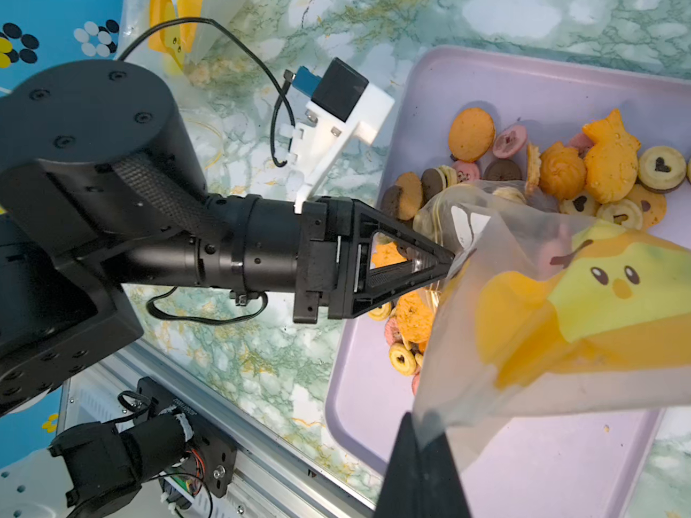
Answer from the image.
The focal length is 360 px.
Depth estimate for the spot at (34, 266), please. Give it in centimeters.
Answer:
Approx. 20.6 cm
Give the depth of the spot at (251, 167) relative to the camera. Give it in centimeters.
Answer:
Approx. 44.9 cm
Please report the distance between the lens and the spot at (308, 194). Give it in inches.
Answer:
Approx. 9.8 in
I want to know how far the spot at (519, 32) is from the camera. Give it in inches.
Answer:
Approx. 10.6 in
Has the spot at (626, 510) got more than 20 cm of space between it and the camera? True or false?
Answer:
True
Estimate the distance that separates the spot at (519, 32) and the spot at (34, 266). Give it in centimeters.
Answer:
Approx. 35.2 cm
